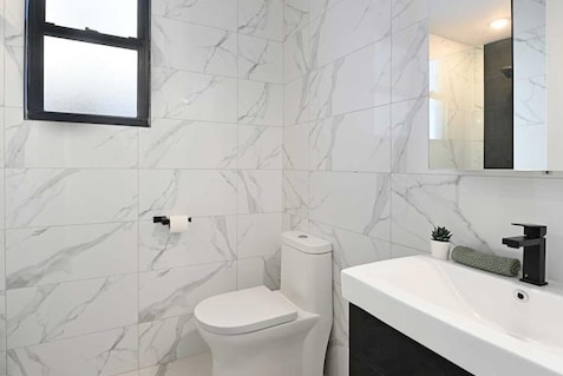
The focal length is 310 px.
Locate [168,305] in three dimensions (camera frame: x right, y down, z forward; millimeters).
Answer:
(-733, 747, 1967)

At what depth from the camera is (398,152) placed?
56.6 inches

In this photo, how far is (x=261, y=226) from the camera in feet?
7.39

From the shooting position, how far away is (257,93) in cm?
218

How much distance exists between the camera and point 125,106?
1810 millimetres

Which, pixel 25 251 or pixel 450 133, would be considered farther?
pixel 25 251

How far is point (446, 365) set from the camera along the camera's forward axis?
29.3 inches

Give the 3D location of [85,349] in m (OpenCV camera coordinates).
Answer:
(-1.13, 0.92, 1.75)

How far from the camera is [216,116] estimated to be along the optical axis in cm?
204

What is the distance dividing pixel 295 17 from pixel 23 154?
6.25 feet

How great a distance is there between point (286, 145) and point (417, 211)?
1123 mm

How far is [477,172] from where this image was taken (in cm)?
115

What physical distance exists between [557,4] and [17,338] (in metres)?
2.67

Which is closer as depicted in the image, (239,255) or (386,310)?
(386,310)

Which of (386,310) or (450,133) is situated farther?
(450,133)

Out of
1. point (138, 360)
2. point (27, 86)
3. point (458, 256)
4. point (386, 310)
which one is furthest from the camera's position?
point (138, 360)

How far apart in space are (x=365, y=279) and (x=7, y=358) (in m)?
1.90

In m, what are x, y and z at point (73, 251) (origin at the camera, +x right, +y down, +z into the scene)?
(-1.19, 0.36, 1.68)

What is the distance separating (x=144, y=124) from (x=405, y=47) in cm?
150

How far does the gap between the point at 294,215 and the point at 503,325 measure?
4.43 ft

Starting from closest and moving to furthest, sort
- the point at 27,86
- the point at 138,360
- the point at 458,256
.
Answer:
the point at 458,256 → the point at 27,86 → the point at 138,360

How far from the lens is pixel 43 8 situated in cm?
153

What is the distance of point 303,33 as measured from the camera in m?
2.02
